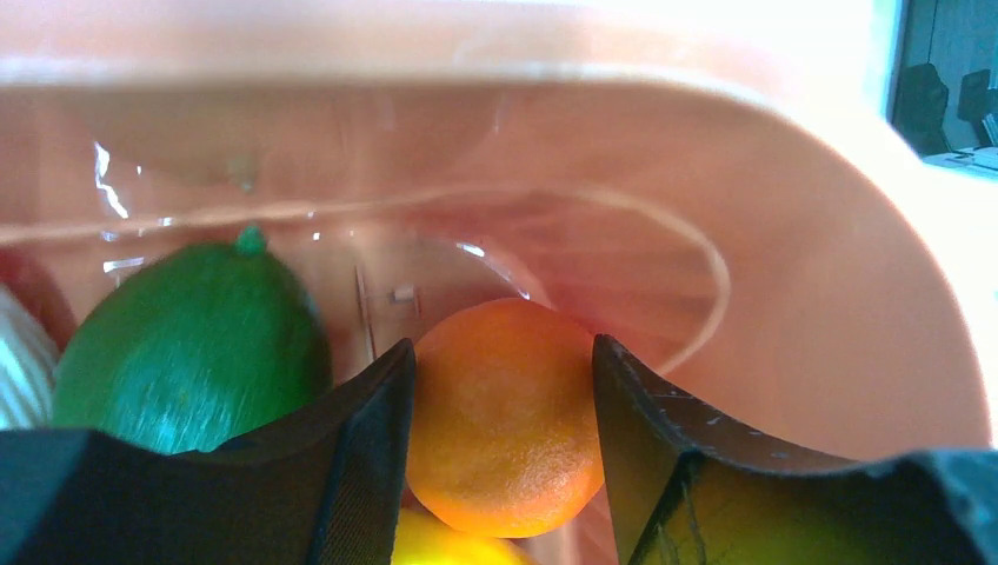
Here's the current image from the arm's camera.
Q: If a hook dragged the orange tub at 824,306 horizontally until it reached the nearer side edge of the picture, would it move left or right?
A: right
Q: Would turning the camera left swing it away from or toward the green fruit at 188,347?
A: toward
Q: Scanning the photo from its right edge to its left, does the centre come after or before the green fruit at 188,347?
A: before
